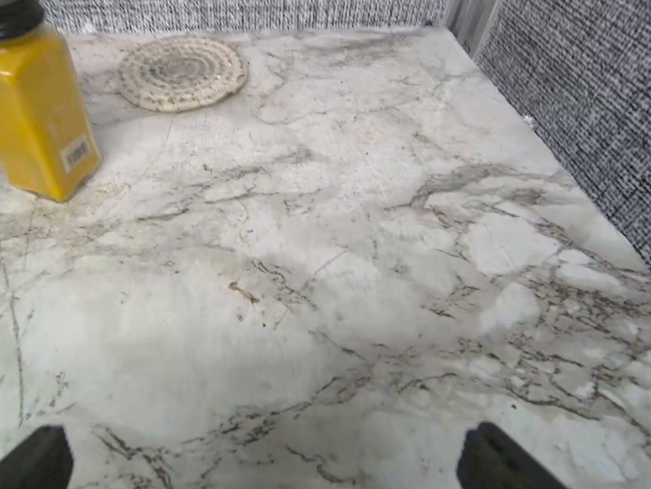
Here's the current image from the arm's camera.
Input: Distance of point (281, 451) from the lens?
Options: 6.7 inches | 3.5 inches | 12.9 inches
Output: 6.7 inches
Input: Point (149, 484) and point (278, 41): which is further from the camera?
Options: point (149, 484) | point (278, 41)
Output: point (278, 41)
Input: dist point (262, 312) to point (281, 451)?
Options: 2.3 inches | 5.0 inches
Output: 2.3 inches
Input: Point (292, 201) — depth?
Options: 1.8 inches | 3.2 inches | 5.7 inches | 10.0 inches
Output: 10.0 inches
